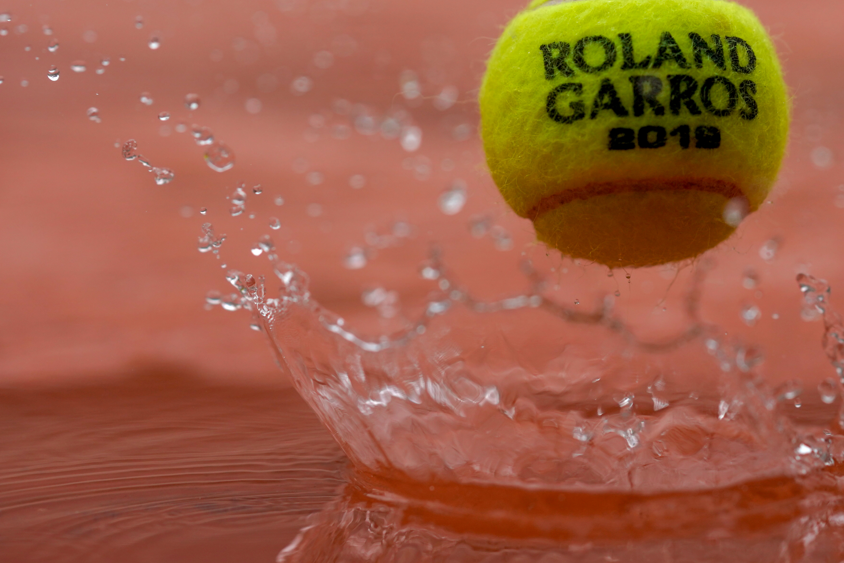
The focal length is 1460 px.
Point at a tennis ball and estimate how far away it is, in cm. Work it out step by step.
Pixel: (634, 114)
Endpoints: (481, 105), (786, 125)
Apparent size = sqrt((786 - 481)^2 + (125 - 105)^2) = 306 px
True size: about 6.7 cm
Depth = focal length * true size / apparent size = 1460 * 6.7 / 306 = 32.0 cm
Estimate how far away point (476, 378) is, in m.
0.35
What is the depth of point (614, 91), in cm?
31.0
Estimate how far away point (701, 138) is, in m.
0.31
